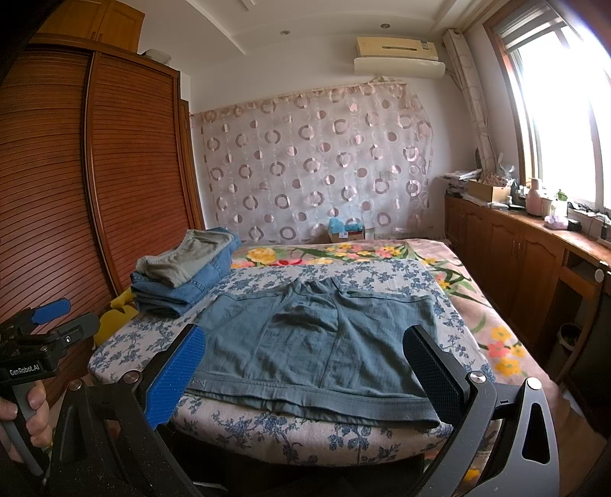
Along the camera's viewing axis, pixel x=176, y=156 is 47.9 inches out.
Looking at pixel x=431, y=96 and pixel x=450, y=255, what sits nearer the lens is pixel x=450, y=255.
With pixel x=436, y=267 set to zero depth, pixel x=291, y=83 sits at 31.0 inches.
